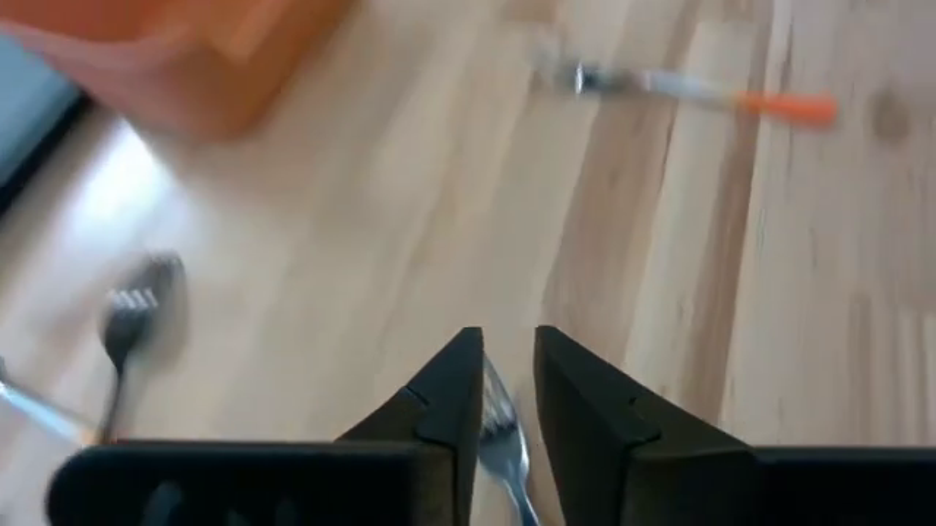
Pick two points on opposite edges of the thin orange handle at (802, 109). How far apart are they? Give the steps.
Real size ~ 4.9 cm
Edge pixels: (741, 107), (836, 111)
Size in the image = sqrt((836 - 741)**2 + (111 - 107)**2) = 95 px
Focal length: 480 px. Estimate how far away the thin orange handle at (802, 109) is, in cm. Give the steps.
Distance from the camera = focal length * real size / size in the image = 480 * 4.9 / 95 = 24.8 cm
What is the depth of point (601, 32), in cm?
29.7
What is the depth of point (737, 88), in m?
0.27
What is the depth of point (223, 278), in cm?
24.9
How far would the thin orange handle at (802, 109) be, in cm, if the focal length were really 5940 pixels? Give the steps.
Distance from the camera = focal length * real size / size in the image = 5940 * 4.9 / 95 = 306.4 cm
